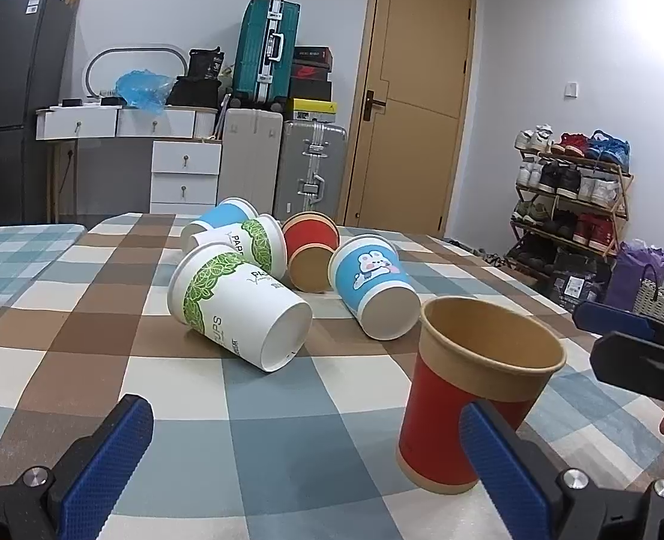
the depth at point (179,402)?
It's about 21.4 cm away.

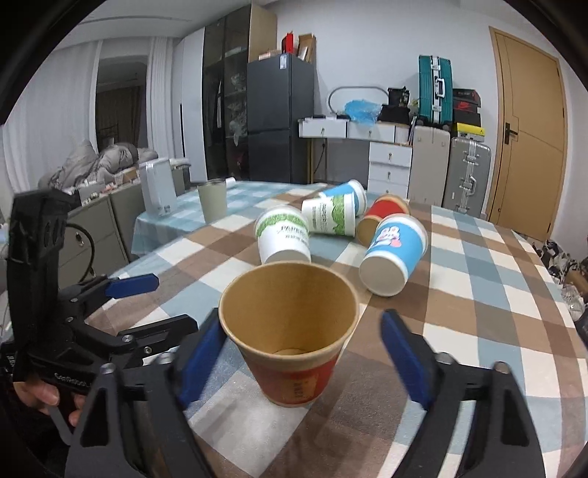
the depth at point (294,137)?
It's about 236.5 cm away.

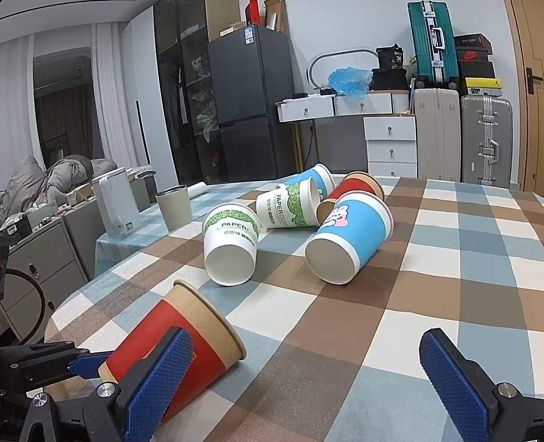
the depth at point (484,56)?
It's about 165.9 cm away.

